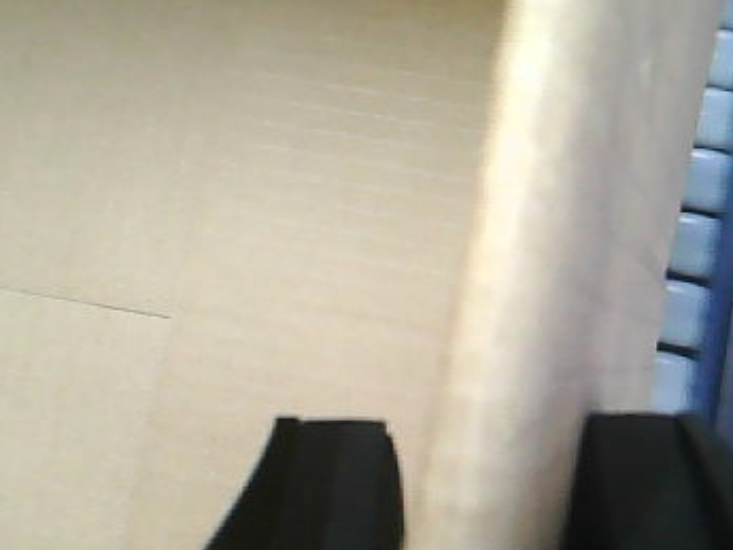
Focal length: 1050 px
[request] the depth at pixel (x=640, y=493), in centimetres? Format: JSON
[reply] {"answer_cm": 9.9}
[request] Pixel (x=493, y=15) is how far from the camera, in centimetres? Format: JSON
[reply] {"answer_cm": 32.5}
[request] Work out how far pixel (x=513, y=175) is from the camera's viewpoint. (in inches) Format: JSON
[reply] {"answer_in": 3.3}
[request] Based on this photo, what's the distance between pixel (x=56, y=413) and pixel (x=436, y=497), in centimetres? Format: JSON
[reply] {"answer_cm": 28.7}
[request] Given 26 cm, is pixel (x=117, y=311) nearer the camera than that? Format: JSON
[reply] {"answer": false}
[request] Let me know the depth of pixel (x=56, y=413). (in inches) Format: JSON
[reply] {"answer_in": 13.7}
